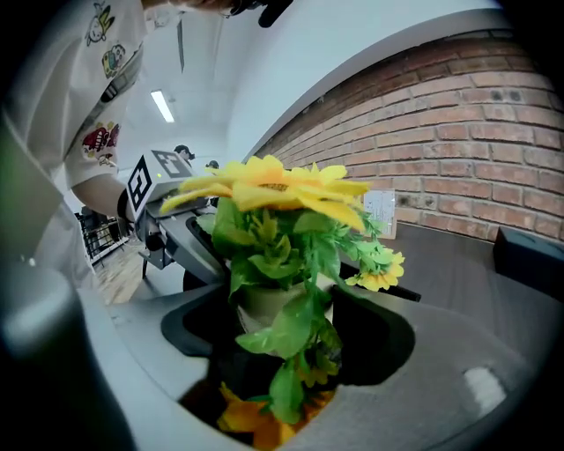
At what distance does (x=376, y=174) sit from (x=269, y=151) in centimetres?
117.8

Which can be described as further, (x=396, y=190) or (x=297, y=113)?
(x=297, y=113)

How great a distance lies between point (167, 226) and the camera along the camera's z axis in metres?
0.112

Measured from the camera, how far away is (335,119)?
22.89 inches

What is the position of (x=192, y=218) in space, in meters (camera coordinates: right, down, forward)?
(-0.112, -0.004, 0.148)

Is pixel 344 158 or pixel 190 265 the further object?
pixel 344 158

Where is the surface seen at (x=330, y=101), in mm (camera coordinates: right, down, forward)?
(261, -652, 558)

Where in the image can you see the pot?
(265, 305)

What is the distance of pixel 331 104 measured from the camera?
56.3 centimetres

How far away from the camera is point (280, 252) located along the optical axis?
0.066m

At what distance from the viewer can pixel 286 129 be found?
97.9cm

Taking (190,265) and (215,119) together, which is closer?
(190,265)

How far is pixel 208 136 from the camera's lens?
8.761ft

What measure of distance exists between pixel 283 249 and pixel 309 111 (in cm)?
98.7

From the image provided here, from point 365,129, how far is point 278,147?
0.868m

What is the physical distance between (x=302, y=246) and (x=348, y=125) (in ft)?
2.422

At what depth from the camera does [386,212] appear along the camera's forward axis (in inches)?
12.36

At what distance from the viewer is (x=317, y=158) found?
782mm
